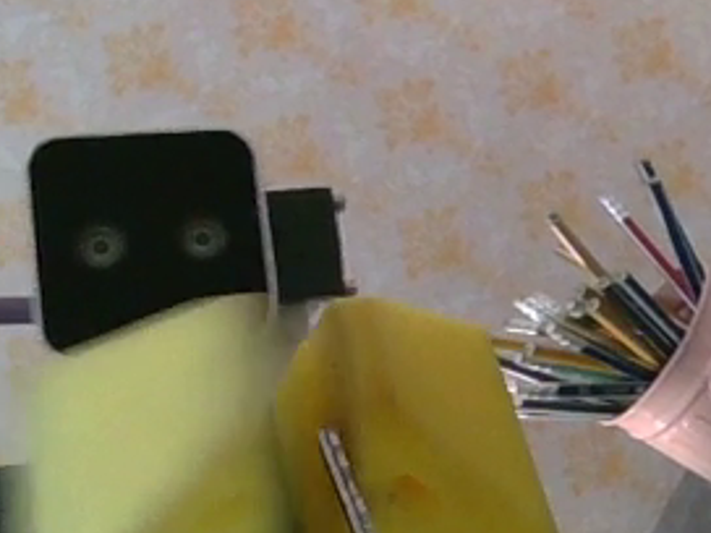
camera-nearest of the surface at (317, 22) and the surface at (406, 325)	The surface at (406, 325).
nearer to lens (the surface at (328, 393) / the surface at (403, 147))	The surface at (328, 393).
the surface at (220, 176) range from camera	0.197m.
line length the surface at (220, 176) to the surface at (207, 461)	0.107m.
